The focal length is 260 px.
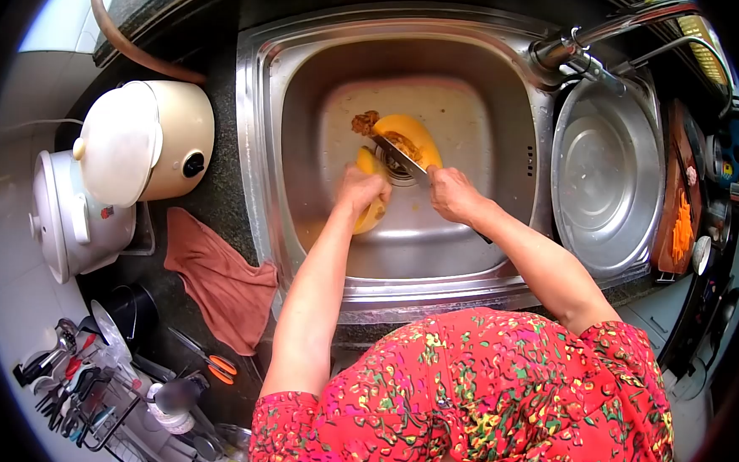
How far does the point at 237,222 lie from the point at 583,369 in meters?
0.435

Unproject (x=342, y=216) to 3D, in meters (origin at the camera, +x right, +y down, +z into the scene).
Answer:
(-0.036, -0.020, 0.345)

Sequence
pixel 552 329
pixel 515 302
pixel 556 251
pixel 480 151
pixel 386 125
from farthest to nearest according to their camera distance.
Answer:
pixel 480 151 > pixel 386 125 > pixel 515 302 > pixel 556 251 > pixel 552 329

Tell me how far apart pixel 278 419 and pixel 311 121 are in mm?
448

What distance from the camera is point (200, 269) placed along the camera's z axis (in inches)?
14.49

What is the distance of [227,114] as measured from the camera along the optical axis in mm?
297

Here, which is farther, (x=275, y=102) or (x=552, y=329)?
(x=275, y=102)

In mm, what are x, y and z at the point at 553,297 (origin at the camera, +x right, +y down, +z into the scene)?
(218, 80, 243)

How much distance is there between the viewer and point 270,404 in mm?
185

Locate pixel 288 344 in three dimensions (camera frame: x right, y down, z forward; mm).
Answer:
(-87, 121, 247)

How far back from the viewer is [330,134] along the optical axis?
463mm

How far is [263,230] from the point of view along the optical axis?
13.44 inches

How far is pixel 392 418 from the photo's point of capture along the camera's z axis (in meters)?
0.153

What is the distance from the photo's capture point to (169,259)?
0.357 meters

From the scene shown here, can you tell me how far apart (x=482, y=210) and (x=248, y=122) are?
0.331m

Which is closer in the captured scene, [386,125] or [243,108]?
[243,108]

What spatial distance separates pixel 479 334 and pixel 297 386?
0.176 meters

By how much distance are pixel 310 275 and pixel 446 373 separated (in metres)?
0.183

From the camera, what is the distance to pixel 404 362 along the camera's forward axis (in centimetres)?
20.5

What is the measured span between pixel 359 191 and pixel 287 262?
0.483ft

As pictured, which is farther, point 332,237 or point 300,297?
point 332,237

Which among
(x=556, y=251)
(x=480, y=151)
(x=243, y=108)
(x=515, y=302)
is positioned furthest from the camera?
(x=480, y=151)

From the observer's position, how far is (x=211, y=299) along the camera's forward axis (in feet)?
1.242
